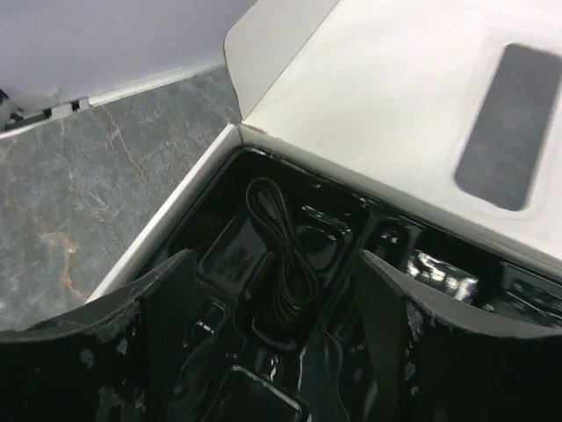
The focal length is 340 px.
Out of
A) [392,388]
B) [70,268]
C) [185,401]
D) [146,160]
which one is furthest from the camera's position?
[146,160]

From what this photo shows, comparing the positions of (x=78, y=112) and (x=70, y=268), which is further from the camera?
(x=78, y=112)

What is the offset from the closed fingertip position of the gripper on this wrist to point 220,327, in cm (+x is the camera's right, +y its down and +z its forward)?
(-3.1, 4.4, 4.2)

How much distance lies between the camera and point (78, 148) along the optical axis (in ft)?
1.045

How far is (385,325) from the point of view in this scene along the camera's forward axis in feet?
0.351

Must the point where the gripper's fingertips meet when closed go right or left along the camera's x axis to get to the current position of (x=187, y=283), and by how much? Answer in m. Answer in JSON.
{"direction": "left", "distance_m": 0.034}

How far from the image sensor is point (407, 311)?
0.090 metres

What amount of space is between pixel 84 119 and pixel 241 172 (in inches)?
7.75

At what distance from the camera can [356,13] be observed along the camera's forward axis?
0.292 metres

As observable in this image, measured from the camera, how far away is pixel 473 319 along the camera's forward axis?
76 millimetres

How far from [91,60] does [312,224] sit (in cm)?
32.0

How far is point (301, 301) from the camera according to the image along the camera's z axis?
0.678ft

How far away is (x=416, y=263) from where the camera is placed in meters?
0.207

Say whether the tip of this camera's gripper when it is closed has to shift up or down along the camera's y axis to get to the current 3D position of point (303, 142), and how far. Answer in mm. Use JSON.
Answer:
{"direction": "up", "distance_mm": 67}

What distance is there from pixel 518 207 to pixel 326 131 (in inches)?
4.99

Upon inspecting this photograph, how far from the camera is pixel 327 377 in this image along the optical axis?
0.582 feet

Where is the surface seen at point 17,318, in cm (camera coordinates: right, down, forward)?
(-19.2, 7.8, 24.8)

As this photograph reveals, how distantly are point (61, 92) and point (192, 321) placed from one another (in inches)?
13.36

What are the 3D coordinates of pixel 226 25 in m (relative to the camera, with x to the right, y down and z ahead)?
(-0.060, -0.212, 0.387)

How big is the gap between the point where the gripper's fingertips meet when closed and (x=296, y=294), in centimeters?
7.4

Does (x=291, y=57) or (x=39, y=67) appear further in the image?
(x=39, y=67)

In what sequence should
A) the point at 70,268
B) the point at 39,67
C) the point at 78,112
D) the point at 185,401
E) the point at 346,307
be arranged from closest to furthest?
the point at 185,401, the point at 346,307, the point at 70,268, the point at 78,112, the point at 39,67

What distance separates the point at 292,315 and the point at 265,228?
2.59 inches

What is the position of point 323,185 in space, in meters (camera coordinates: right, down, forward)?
(0.030, -0.018, 0.232)

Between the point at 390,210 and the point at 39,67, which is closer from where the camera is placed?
the point at 390,210

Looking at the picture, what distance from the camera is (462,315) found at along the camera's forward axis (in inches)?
3.14

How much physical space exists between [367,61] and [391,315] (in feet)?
0.726
